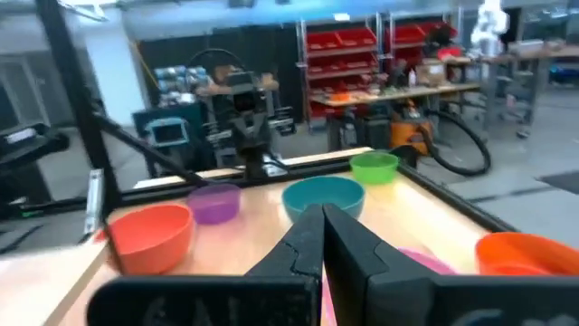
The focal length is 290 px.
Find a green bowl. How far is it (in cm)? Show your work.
Location: (376, 171)
Edges: (351, 167), (396, 167)
Span in pixels = 396 - 351 = 45 px
Real span ≈ 10.2 cm
Depth = focal length · real span / span in pixels = 290 · 10.2 / 45 = 65.7 cm
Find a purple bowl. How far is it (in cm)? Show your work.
Location: (212, 200)
Edges: (187, 204), (239, 204)
Span in pixels = 239 - 187 = 52 px
Real span ≈ 10.2 cm
Depth = focal length · real span / span in pixels = 290 · 10.2 / 52 = 56.9 cm
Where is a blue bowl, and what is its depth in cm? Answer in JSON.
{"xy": [336, 190], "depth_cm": 56.5}
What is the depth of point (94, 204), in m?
0.642
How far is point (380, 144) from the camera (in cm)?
314.6
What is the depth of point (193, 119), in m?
2.691
